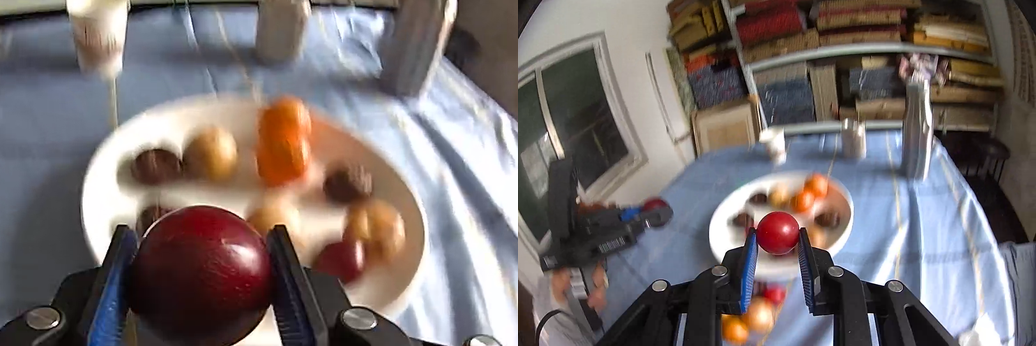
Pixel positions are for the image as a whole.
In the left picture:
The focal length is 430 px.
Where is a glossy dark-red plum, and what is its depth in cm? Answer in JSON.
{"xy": [199, 276], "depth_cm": 9.9}
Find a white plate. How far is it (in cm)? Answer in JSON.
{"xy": [398, 287], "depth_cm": 24.8}
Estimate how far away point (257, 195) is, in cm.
34.7
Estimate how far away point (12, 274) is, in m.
0.275
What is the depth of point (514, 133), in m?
0.439
